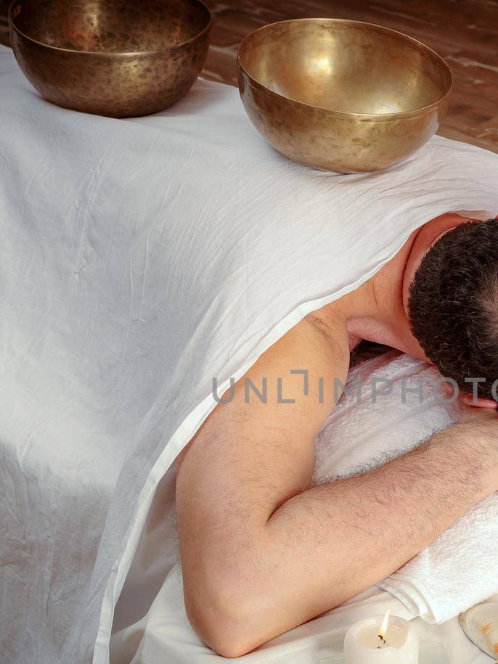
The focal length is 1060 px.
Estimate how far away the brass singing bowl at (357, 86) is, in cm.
171.2
